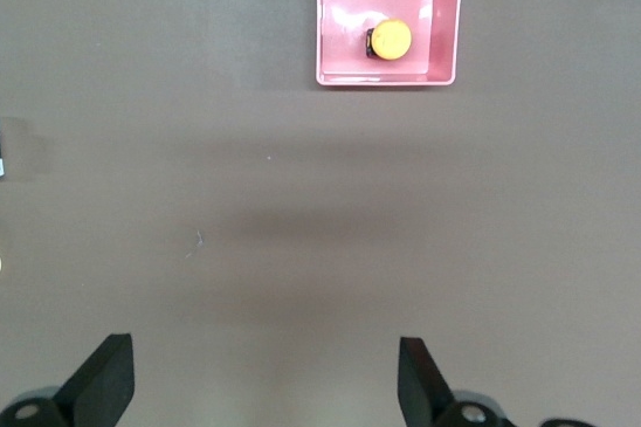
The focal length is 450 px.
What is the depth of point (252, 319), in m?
0.615
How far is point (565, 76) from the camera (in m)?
0.539
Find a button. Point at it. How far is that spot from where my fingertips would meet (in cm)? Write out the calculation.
Where the fingertips would meet: pixel (270, 349), depth ≈ 16.4 cm
Button: pixel (391, 39), depth ≈ 44.1 cm
Ahead = object depth − fingertip depth = 44.1 − 16.4 = 27.7 cm
Right of the fingertips ≈ 10.0 cm
Down from the fingertips ≈ -20.2 cm
Total distance = √(ahead² + right² + down²) = √(27.7² + 10.0² + (-20.2)²) = 35.7 cm
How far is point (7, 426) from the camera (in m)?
0.101
